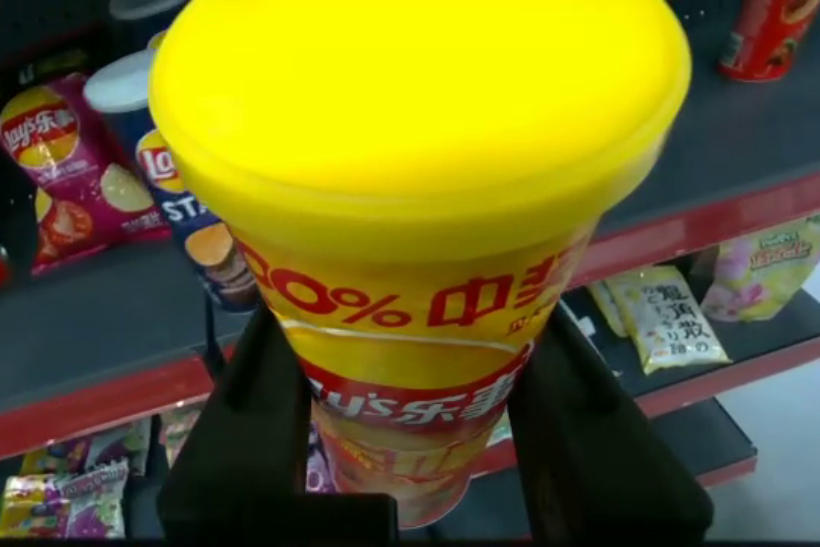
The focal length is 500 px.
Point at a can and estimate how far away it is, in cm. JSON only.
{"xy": [114, 91], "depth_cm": 28.4}
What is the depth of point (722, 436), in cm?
108.3
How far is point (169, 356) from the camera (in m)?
0.41
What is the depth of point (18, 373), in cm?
43.3
